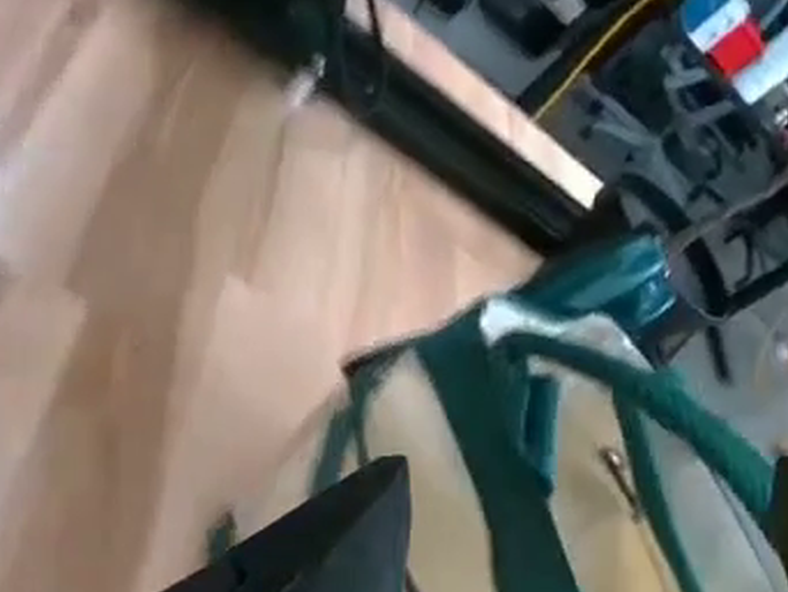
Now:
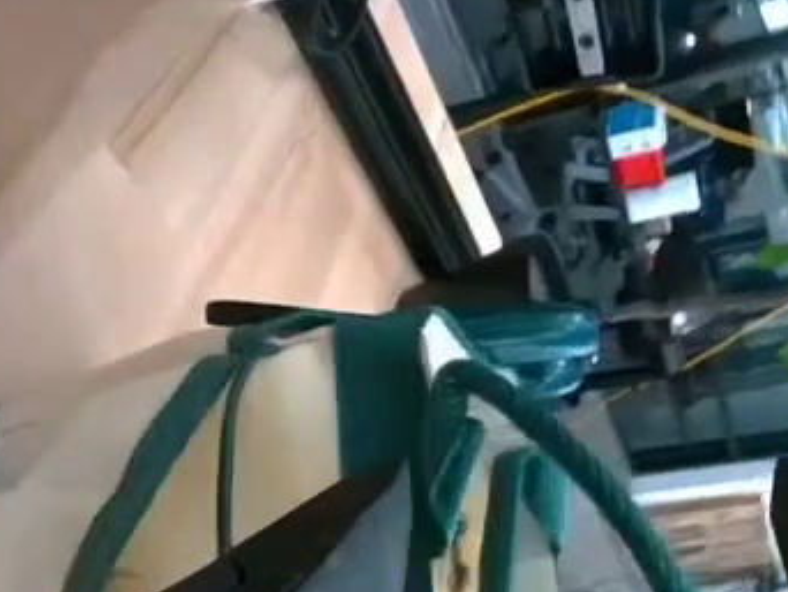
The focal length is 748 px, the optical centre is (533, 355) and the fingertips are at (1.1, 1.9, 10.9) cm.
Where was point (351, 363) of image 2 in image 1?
[439, 367]
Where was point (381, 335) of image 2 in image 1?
[452, 336]
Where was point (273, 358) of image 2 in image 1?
[382, 387]
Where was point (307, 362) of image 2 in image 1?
[408, 379]
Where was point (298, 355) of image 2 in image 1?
[399, 377]
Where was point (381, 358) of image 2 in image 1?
[457, 355]
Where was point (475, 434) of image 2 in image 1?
[547, 386]
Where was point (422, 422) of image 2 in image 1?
[497, 392]
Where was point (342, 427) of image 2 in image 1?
[453, 423]
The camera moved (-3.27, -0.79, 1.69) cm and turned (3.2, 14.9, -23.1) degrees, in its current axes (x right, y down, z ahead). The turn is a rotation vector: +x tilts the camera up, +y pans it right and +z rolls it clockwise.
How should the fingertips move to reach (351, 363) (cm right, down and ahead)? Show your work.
In image 1: (439, 367)
Lens distortion: small
Without the rotation = (439, 367) rotated by (-3.2, -14.9, 23.1) degrees = (230, 329)
Disparity in x = 230 − 351 = -121 px
Pixels from centre = 230 − 533 = -303 px
Depth = (focal length × move right − pixels from centre × move ahead) ÷ disparity = (748 × (-3.27) − (-303) × 1.69) ÷ (-121) = (-2445.96 − (-512.07)) ÷ (-121) = -1933.89 ÷ (-121) = 16.0 cm
Right of the camera = (x − centre x) × depth ÷ focal length = (351 − 533) × 16.0 ÷ 748 = -3.9 cm
Down from the camera = (y − centre y) × depth ÷ focal length = (363 − 355) × 16.0 ÷ 748 = 0.2 cm
Offset = (right, down, depth) − fingertips = (-3.9, 0.2, 16.0) − (1.1, 1.9, 10.9) = (-5.0, -1.7, 5.1) cm
Between the fingers? no
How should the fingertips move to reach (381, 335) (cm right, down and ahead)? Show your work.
In image 1: (452, 336)
Lens distortion: small
Without the rotation = (452, 336) rotated by (-3.2, -14.9, 23.1) degrees = (257, 304)
Disparity in x = 257 − 381 = -124 px
Pixels from centre = 257 − 533 = -276 px
Depth = (focal length × move right − pixels from centre × move ahead) ÷ disparity = (748 × (-3.27) − (-276) × 1.69) ÷ (-124) = (-2445.96 − (-466.44)) ÷ (-124) = -1979.52 ÷ (-124) = 16.0 cm
Right of the camera = (x − centre x) × depth ÷ focal length = (381 − 533) × 16.0 ÷ 748 = -3.3 cm
Down from the camera = (y − centre y) × depth ÷ focal length = (335 − 355) × 16.0 ÷ 748 = -0.4 cm
Offset = (right, down, depth) − fingertips = (-3.3, -0.4, 16.0) − (1.1, 1.9, 10.9) = (-4.4, -2.3, 5.1) cm
Between the fingers? no
